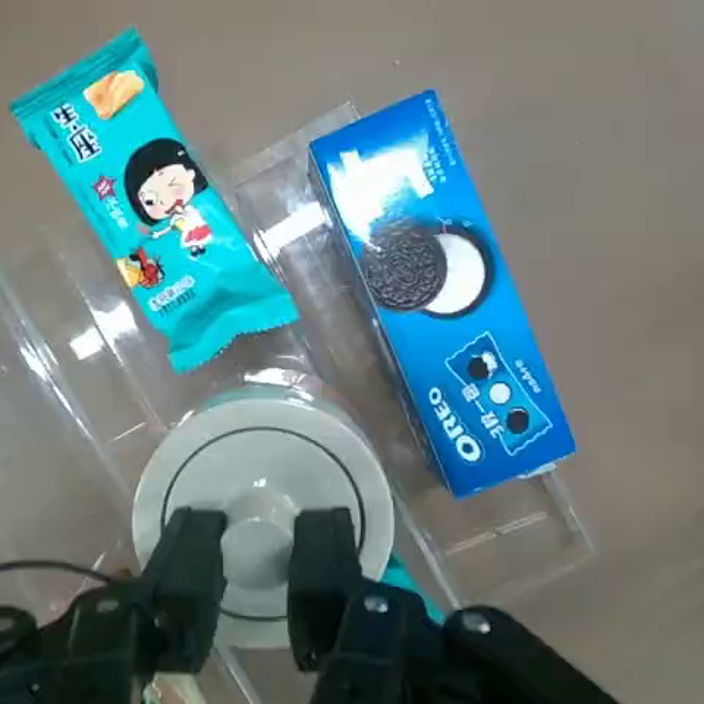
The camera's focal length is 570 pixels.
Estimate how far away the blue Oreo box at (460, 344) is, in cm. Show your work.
True span ≈ 17.4 cm
Endpoints: (368, 116), (514, 476)
Span in pixels = √((514 − 368)² + (476 − 116)²) = 388 px
Depth = focal length × true span ÷ span in pixels = 570 × 17.4 ÷ 388 = 25.6 cm
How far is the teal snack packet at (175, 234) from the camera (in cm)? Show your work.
True span ≈ 11.7 cm
Endpoints: (71, 67), (238, 335)
Span in pixels = √((238 − 71)² + (335 − 67)²) = 316 px
Depth = focal length × true span ÷ span in pixels = 570 × 11.7 ÷ 316 = 21.1 cm
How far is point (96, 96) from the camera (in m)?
0.21
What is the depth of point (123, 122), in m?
0.21
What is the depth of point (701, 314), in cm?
33.9
